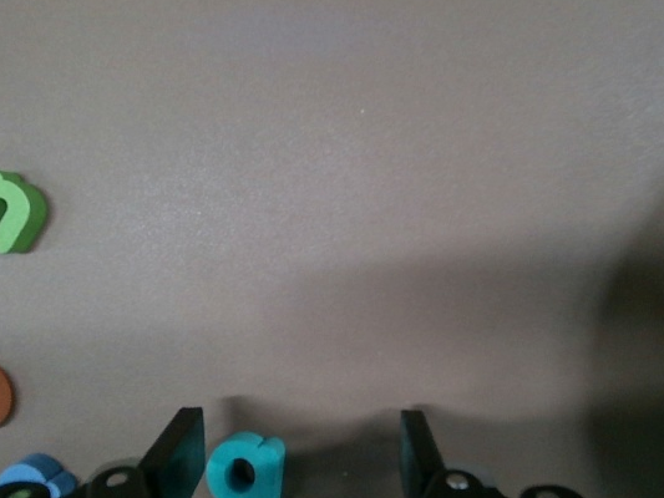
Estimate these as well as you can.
- the spot at pixel x=283, y=168 camera distance (cm): 16.2
- distance from camera to the spot at pixel x=552, y=293 (cm): 14.9
- measured depth of the spot at pixel x=618, y=31 (cm): 14.6
- which farther the spot at pixel x=122, y=487 vs the spot at pixel x=23, y=223: spot at pixel x=23, y=223
- depth of the spot at pixel x=319, y=252 (cm): 16.1
- the spot at pixel x=329, y=277 distance to camera (cm): 16.1
